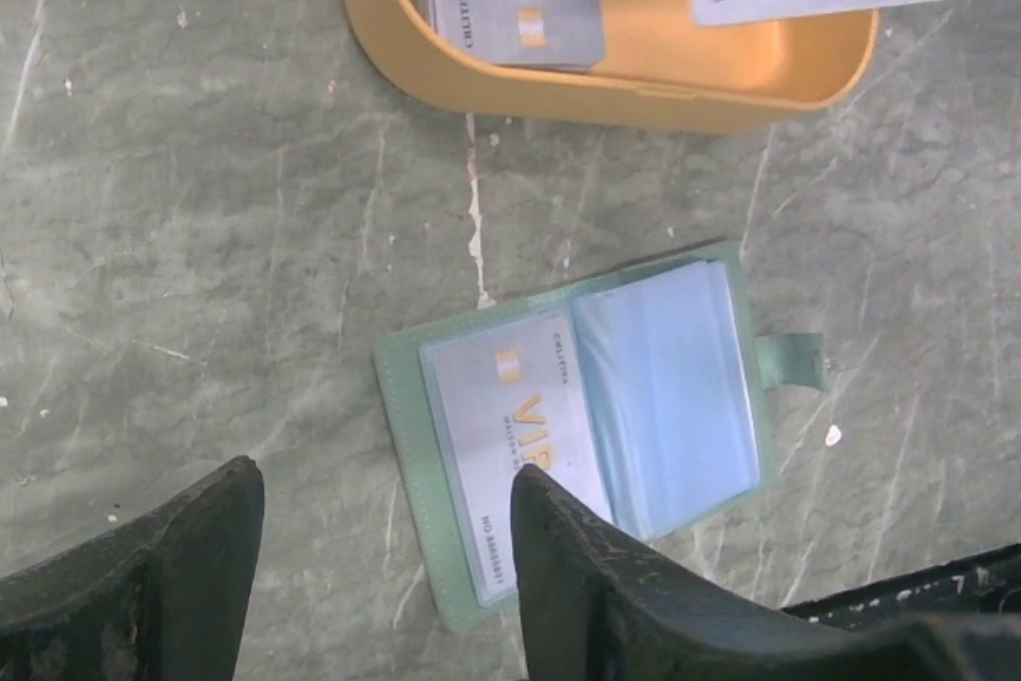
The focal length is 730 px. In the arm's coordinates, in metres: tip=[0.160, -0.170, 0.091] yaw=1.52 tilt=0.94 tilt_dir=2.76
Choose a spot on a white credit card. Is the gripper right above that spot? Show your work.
White credit card: at (502, 370)
Spot straight below the gripper: (285, 440)
Gap right in the image ~ 0.072 m
Gap up in the image ~ 0.024 m
Image right, in the arm's axes = (cos(yaw), sin(yaw)) = (cos(1.52), sin(1.52)) = (0.051, 0.999)
Image up, in the arm's axes = (-sin(yaw), cos(yaw)) = (-0.999, 0.051)
Move = gap right * image right + gap up * image up = 0.072 * (0.051, 0.999) + 0.024 * (-0.999, 0.051) = (-0.020, 0.073) m
New position = tip + move = (0.160, -0.170) + (-0.020, 0.073) = (0.140, -0.097) m
Distance to move = sqrt((-0.020)**2 + 0.073**2) = 0.076 m
Lined up (within 0.02 m)? 0.076 >= 0.02, so no
